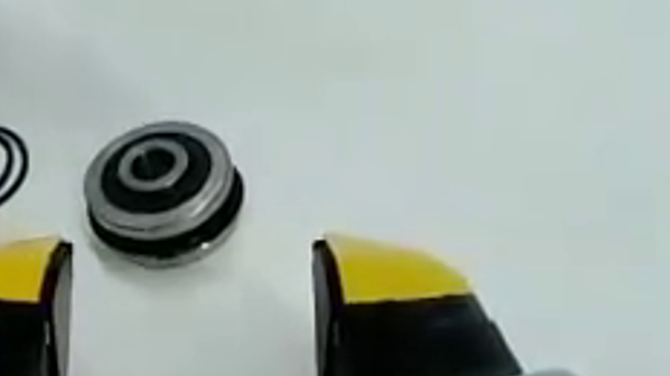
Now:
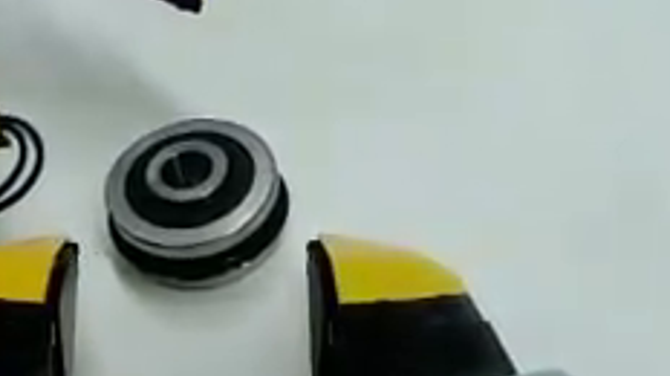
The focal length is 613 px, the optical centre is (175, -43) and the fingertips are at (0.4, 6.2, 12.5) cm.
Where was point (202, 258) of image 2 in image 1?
[169, 239]
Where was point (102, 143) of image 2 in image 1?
[78, 144]
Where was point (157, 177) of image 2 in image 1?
[128, 172]
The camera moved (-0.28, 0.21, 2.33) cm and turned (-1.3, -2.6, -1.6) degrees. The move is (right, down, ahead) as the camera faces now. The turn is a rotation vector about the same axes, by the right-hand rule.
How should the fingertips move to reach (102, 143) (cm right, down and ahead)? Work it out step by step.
In image 1: (78, 144)
Lens distortion: too large to triangulate
Depth ~ 18.5 cm
Right of the camera ~ -2.3 cm
Down from the camera ~ 5.8 cm
Offset = (right, down, depth) - fingertips = (-2.3, 5.8, 18.5) - (0.4, 6.2, 12.5) = (-2.7, -0.4, 6.0) cm
Between the fingers? no
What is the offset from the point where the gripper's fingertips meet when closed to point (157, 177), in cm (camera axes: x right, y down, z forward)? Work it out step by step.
In image 1: (128, 172)
Lens distortion: small
Without the rotation = (128, 172) rotated by (1.3, 2.6, 1.6) degrees = (150, 155)
Parallax in y = 155 - 177 = -22 px
Pixels from centre = 155 - (-43) = 198 px
Depth = (focal length * move down - pixels from centre * move ahead) / parallax = (613 * 0.21 - 198 * 2.33) / (-22) = (128.73 - 461.34) / (-22) = -332.61 / (-22) = 15.1 cm
Right of the camera ~ -0.5 cm
Down from the camera ~ 5.7 cm
Offset = (right, down, depth) - fingertips = (-0.5, 5.7, 15.1) - (0.4, 6.2, 12.5) = (-0.9, -0.5, 2.6) cm
Between the fingers? no
